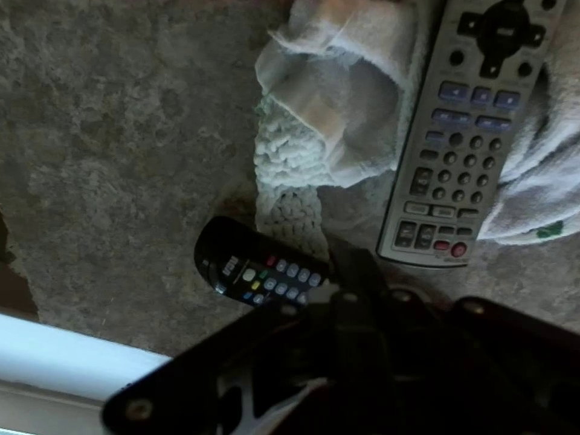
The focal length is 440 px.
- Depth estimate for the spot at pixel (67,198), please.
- 27.0 centimeters
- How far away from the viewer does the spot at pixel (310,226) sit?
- 29.2 centimeters
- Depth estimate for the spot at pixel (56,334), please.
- 39.1 centimeters
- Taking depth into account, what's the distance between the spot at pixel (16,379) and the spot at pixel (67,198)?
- 26.3 centimeters
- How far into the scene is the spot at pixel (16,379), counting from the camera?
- 42.3 centimeters
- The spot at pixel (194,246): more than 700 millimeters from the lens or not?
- No
